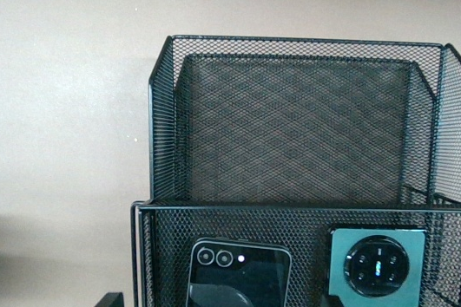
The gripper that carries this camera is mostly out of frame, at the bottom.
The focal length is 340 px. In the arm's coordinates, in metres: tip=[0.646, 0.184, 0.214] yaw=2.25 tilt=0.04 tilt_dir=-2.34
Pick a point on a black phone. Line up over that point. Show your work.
Black phone: pixel (239, 277)
Going straight down, the gripper lands at: (232, 256)
Offset right in the picture: about 0.004 m
Offset up in the picture: about -0.015 m
Picture right, in the arm's axes = (cos(yaw), sin(yaw)) = (cos(2.25), sin(2.25)) = (-0.628, 0.778)
Picture up, in the arm's axes = (-sin(yaw), cos(yaw)) = (-0.778, -0.628)
Move = offset right * picture right + offset up * picture up = 0.004 * (-0.628, 0.778) + (-0.015) * (-0.778, -0.628) = (0.009, 0.013) m
Goal = tip + move = (0.646, 0.184) + (0.009, 0.013) = (0.655, 0.197) m
Length of the move = sqrt(0.009^2 + 0.013^2) = 0.016 m
Lined up to begin with (within 0.02 m)? 0.016 < 0.02, so yes
